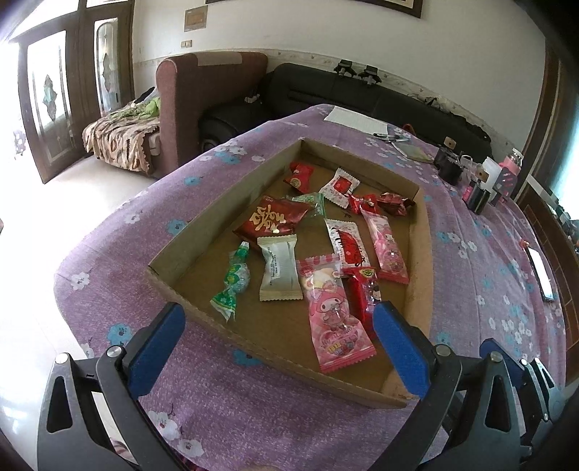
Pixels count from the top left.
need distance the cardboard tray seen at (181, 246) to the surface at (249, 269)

2.4 inches

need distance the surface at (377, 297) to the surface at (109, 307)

8.8 inches

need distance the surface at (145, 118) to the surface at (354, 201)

78.2 inches

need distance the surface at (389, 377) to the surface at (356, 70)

71.1 inches

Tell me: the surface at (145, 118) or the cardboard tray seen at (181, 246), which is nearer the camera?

The cardboard tray seen at (181, 246)

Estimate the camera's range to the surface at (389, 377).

5.3 inches

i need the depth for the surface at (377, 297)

6.5 inches

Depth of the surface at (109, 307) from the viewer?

5.4 inches

